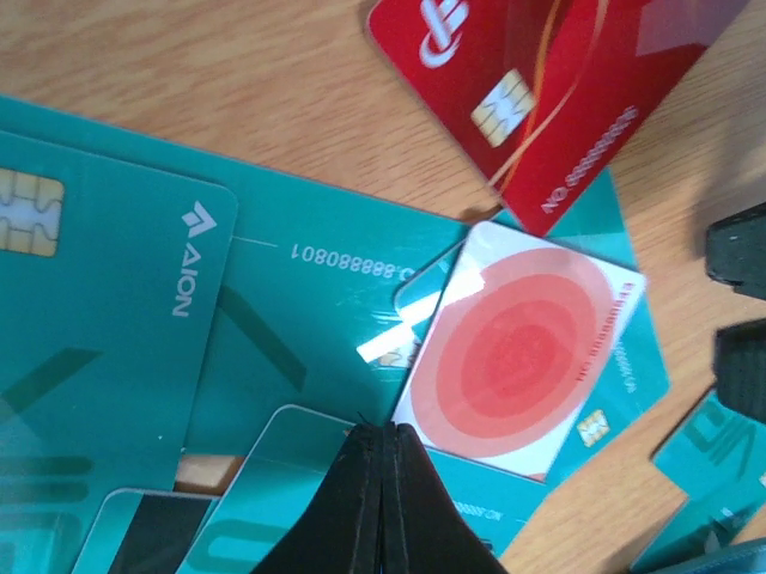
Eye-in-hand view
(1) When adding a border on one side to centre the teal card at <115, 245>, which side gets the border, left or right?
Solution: Left.
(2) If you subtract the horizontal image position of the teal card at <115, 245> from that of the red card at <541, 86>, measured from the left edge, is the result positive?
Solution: Yes.
